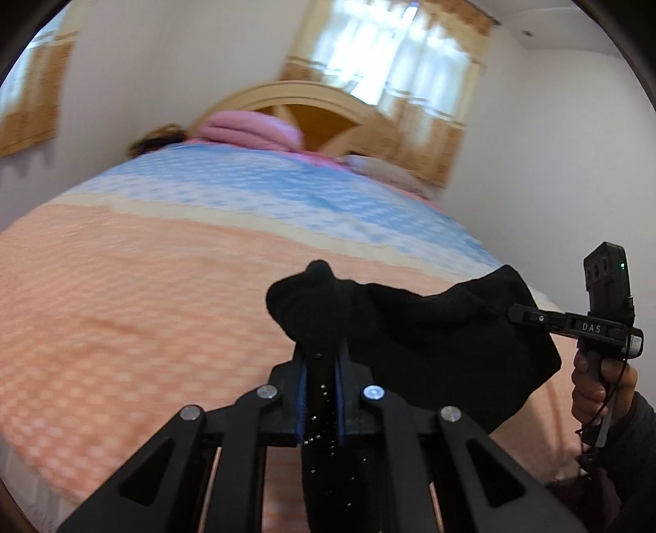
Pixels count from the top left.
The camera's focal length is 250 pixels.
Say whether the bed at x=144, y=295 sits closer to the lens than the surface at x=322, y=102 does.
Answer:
yep
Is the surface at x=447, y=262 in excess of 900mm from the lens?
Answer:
nope
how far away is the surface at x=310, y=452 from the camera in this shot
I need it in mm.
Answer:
92mm or so.
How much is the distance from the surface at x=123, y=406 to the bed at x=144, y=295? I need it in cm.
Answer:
About 13.6cm.
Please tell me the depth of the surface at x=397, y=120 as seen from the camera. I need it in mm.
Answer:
Close to 1516mm.
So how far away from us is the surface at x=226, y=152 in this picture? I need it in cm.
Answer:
I'd say 99.9cm.
